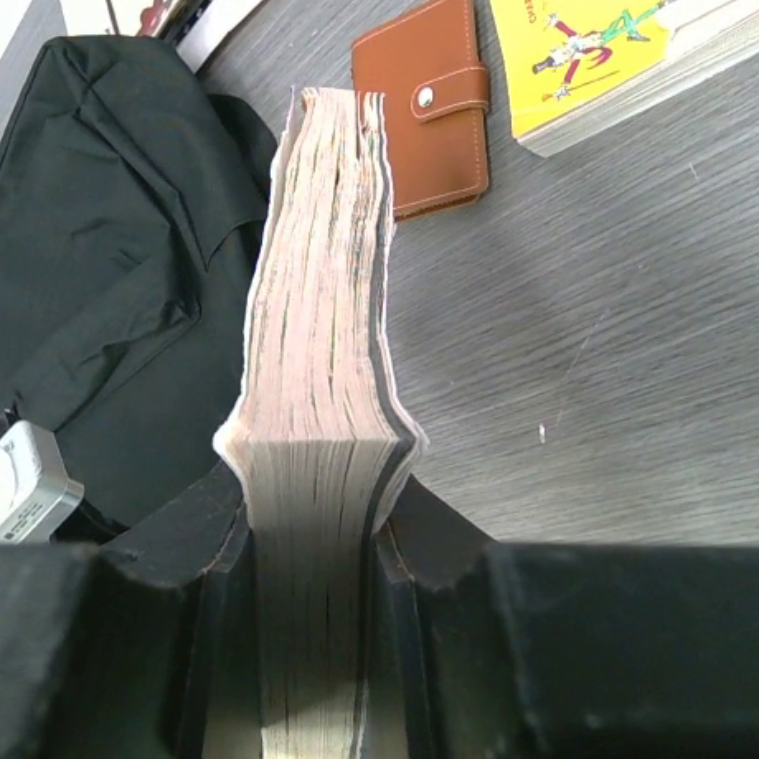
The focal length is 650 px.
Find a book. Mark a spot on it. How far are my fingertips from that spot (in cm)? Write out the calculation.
Where the fingertips would meet: at (317, 440), depth ≈ 14.9 cm
Book: at (320, 444), depth ≈ 8.7 cm
Ahead = object depth - fingertip depth = 8.7 - 14.9 = -6.2 cm
Right of the fingertips ≈ 0.2 cm
Down from the fingertips ≈ -0.7 cm
Total distance = √(ahead² + right² + down²) = √((-6.2)² + 0.2² + (-0.7)²) = 6.2 cm
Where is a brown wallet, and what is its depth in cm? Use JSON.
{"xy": [416, 58], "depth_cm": 32.8}
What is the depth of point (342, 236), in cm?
10.9
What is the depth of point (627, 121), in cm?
27.1
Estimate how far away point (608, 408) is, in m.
0.277
